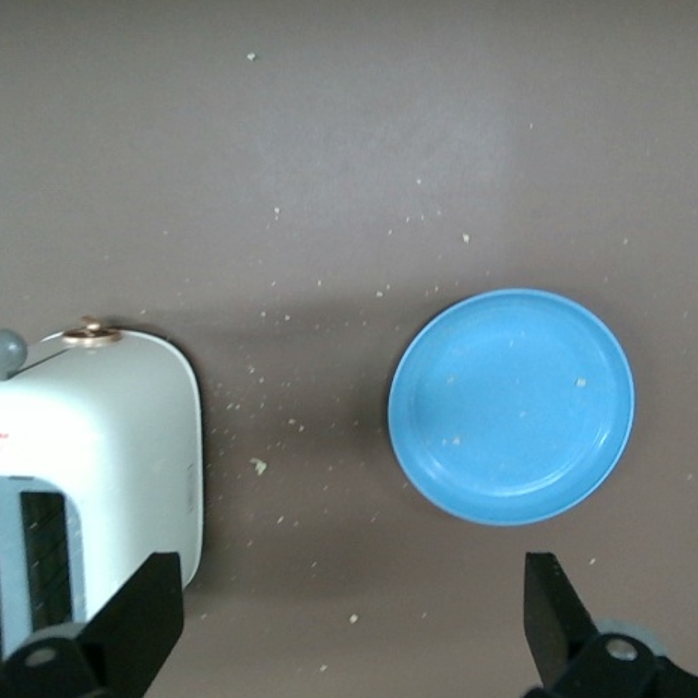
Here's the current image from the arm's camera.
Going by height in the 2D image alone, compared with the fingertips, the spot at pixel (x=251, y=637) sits lower.
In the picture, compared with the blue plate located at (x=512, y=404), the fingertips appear lower.
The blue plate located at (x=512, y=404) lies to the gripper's right.
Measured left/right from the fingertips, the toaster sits 175 millimetres left.
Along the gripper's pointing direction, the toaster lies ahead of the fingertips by 150 millimetres.
